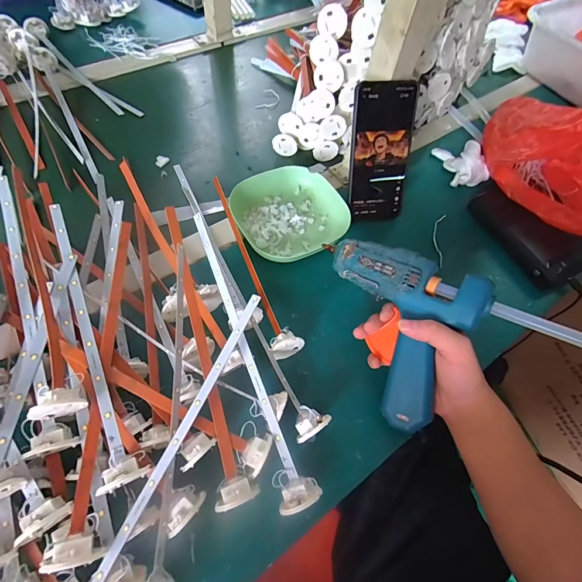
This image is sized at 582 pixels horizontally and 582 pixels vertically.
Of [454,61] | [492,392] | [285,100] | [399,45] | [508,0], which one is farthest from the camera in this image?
[508,0]

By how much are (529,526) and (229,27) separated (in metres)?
0.908

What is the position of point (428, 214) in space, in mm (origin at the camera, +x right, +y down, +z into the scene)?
(203, -113, 498)

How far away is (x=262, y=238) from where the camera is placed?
43.5cm

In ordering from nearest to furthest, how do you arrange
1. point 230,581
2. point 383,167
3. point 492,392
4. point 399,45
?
point 230,581
point 492,392
point 399,45
point 383,167

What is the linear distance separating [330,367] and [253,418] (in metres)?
0.100

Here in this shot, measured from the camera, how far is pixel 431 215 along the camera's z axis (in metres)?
0.497

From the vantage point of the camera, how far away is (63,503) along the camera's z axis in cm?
25.6

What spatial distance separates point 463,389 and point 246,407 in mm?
199

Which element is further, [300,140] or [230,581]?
[300,140]

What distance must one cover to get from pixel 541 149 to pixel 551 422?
0.525 m

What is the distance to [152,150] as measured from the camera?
52.6 cm

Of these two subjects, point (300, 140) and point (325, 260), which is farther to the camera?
point (300, 140)

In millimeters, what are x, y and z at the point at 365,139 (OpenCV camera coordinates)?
(91, -187, 417)

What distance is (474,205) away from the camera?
0.490 metres

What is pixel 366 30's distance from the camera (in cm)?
41.7

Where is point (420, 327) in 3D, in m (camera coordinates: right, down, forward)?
(0.117, 0.033, 0.304)

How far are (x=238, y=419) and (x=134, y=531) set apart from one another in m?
0.111

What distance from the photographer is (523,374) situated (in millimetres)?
683

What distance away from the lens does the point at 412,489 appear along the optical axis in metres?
0.442

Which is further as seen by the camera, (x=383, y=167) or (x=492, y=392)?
(x=383, y=167)

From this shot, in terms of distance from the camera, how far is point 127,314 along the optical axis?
37.2cm

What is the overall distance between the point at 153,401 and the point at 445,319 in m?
0.273
